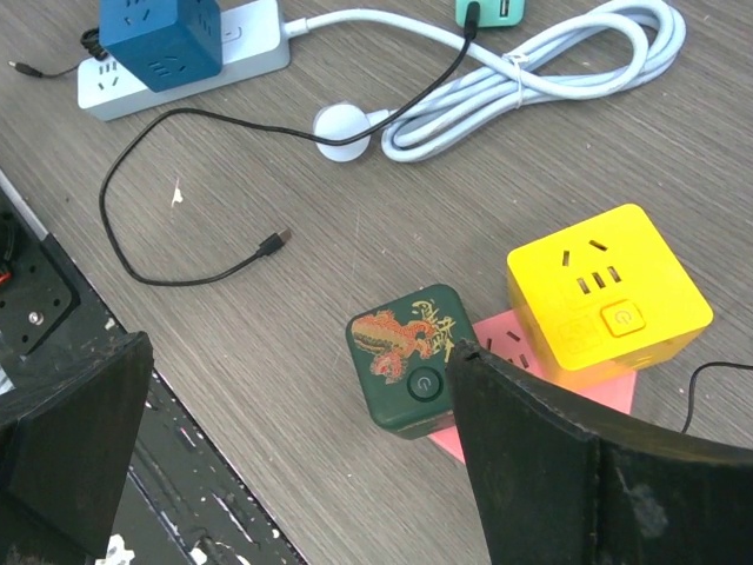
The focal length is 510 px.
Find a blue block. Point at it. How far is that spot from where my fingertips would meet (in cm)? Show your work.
Where the fingertips would meet: at (296, 350), depth ≈ 14.9 cm
Blue block: at (158, 34), depth ≈ 31.7 cm
Forward = object depth - fingertip depth = 31.7 - 14.9 = 16.8 cm
Right of the fingertips ≈ -9.0 cm
Down from the fingertips ≈ -17.7 cm
Total distance = √(forward² + right² + down²) = √(16.8² + (-9.0)² + (-17.7)²) = 26.0 cm
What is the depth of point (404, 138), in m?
0.313
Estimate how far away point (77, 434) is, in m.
0.103
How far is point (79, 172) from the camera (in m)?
0.425
